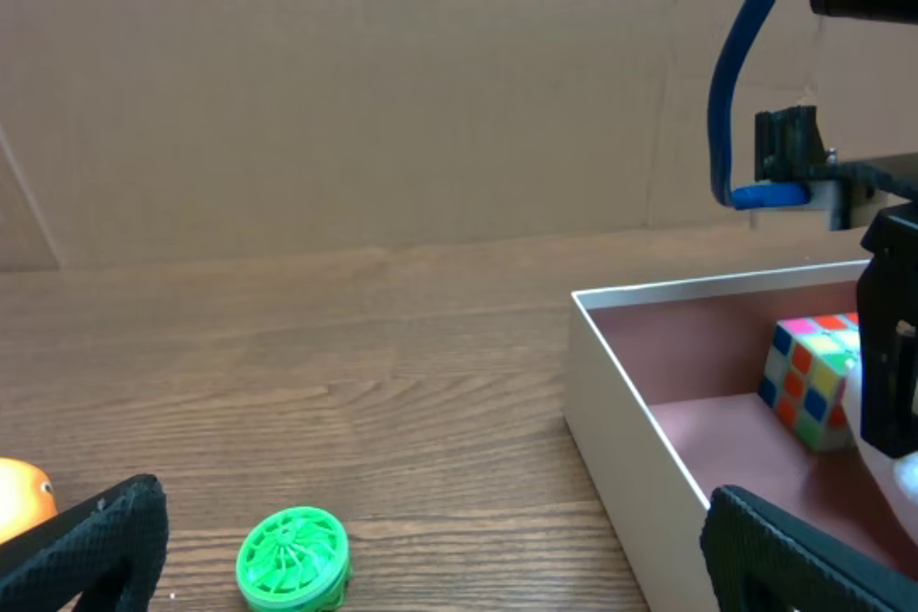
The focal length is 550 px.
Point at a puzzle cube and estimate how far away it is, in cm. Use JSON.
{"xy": [813, 357], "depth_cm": 30.4}
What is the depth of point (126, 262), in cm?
60.2
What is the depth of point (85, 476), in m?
0.332
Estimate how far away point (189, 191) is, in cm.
56.5
